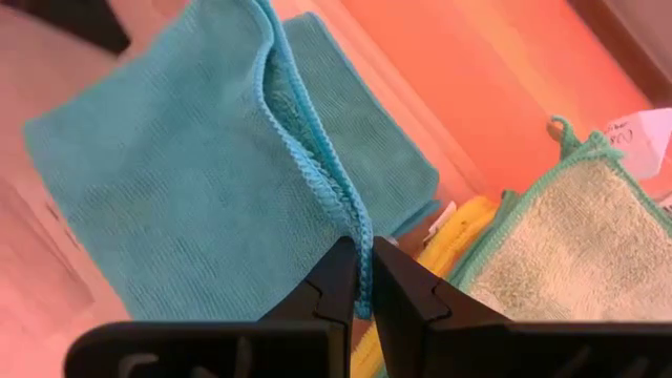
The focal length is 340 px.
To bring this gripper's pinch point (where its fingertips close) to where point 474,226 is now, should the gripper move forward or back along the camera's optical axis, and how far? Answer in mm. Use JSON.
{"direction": "forward", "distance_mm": 66}

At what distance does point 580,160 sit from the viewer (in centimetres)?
14.8

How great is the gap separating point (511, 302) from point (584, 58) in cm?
23.9

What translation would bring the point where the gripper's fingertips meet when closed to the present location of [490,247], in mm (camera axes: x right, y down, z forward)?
(56, 6, 36)

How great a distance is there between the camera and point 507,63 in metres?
0.25

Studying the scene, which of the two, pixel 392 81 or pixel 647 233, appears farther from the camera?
pixel 392 81

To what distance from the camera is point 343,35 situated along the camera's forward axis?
22.2 centimetres

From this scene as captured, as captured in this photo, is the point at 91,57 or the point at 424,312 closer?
the point at 424,312

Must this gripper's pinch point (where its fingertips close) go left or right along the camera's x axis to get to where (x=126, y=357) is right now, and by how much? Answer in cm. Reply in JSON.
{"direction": "left", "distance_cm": 3.3}

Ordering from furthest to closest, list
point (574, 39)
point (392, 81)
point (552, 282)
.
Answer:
point (574, 39), point (392, 81), point (552, 282)

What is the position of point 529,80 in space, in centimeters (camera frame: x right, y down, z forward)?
(14.6, -8.3, 25.4)

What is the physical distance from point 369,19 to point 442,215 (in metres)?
0.14

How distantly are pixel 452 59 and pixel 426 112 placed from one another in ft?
0.16

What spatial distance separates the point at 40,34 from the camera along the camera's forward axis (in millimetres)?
176

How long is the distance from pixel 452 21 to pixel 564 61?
101 millimetres

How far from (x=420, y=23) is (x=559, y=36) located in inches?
4.90

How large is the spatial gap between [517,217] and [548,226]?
0.02m

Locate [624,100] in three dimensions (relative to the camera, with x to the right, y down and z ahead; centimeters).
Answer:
(23.6, -7.4, 27.5)

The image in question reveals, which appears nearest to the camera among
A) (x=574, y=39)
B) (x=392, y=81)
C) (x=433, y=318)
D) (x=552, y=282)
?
(x=433, y=318)

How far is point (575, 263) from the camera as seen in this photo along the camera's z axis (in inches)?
5.98

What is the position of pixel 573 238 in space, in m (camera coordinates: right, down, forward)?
(0.107, 0.021, 0.151)

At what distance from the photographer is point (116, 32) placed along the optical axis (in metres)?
0.19

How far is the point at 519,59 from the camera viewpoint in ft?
0.84

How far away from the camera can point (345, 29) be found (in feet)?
0.73

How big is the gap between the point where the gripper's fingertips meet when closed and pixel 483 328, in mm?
66

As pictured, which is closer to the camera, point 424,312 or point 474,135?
point 424,312

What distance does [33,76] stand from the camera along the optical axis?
17.1 centimetres
